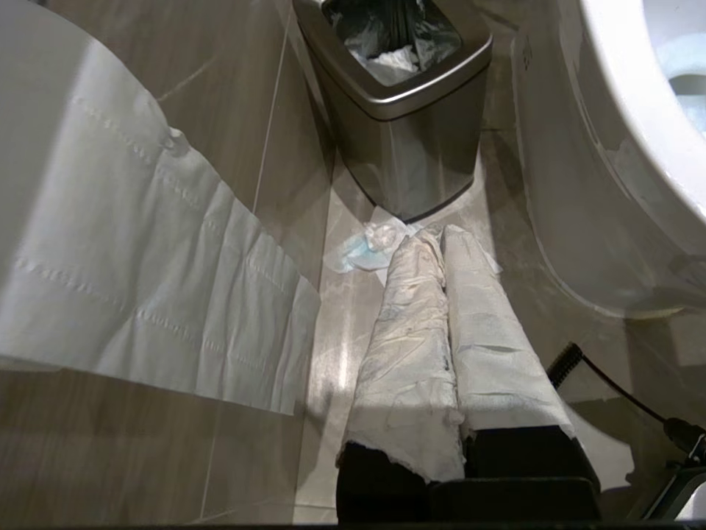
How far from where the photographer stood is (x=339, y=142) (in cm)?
74.2

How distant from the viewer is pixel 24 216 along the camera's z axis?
0.138 metres

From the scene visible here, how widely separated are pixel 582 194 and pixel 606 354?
25.3cm

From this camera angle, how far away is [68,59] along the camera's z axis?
15.6 cm

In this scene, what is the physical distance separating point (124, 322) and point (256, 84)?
0.404 metres

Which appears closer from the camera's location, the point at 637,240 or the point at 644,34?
the point at 644,34

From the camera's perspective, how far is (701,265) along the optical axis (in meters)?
0.329

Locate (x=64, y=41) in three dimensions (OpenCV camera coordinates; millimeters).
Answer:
(-90, -70, 156)

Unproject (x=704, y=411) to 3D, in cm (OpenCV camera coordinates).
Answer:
(49.7, 20.7, 62.4)

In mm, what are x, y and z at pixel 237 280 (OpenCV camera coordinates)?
(-63, 9, 265)

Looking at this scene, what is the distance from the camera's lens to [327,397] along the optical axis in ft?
2.313

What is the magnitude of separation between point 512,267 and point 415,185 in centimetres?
20.8

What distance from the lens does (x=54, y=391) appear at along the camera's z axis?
0.265 metres

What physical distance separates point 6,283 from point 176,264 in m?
0.078

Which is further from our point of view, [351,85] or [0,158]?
[351,85]

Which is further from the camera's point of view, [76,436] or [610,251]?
[610,251]

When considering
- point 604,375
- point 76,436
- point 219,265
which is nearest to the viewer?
point 219,265

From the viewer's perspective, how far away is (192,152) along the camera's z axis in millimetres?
215

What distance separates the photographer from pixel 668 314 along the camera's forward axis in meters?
0.678

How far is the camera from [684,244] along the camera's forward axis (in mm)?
331

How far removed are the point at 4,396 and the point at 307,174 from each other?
0.521 meters

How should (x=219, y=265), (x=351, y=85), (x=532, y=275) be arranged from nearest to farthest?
1. (x=219, y=265)
2. (x=351, y=85)
3. (x=532, y=275)

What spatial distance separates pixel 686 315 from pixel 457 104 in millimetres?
474
